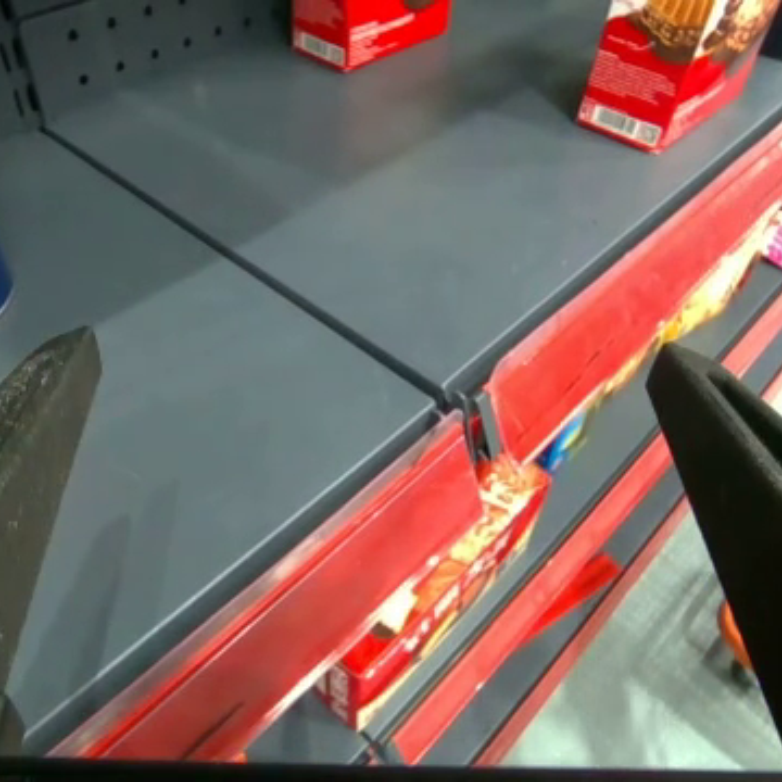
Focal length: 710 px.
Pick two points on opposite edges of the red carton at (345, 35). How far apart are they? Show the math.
Physical size ≈ 9.9 cm
Opposite edges: (294, 35), (437, 35)
Size in pixels = 437 - 294 = 143 px
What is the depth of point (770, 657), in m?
0.092
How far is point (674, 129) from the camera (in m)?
0.376
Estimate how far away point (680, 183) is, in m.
0.366
